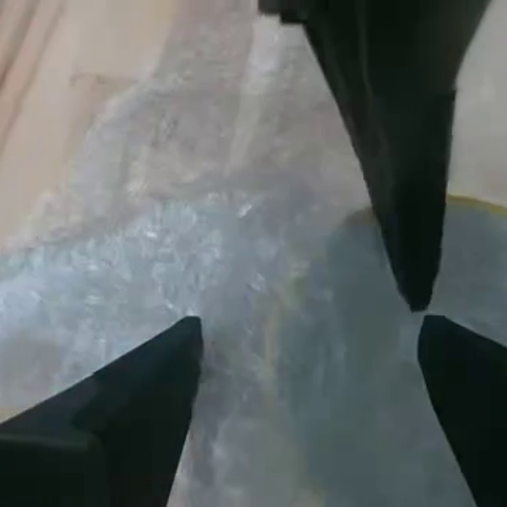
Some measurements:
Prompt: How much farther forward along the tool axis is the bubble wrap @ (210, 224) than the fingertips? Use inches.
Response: ~4.2 inches.

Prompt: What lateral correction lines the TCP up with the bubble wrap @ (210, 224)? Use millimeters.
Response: Left: 36 millimeters.

